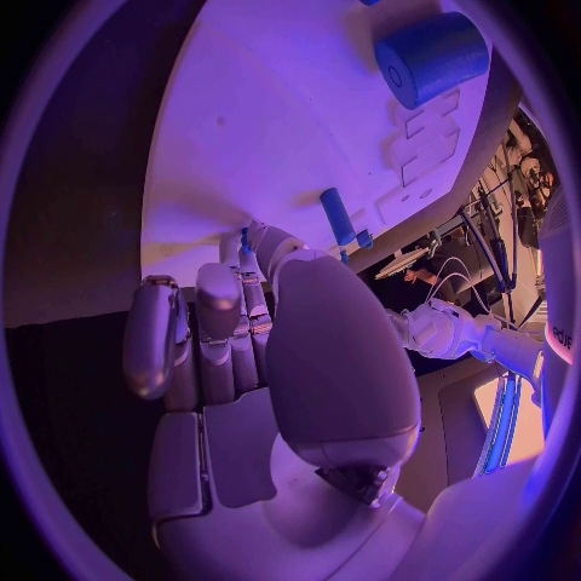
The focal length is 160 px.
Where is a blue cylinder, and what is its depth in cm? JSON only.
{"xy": [333, 206], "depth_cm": 11.9}
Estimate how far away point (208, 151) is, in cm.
6.8
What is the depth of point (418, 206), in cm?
22.3
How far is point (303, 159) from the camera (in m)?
0.09
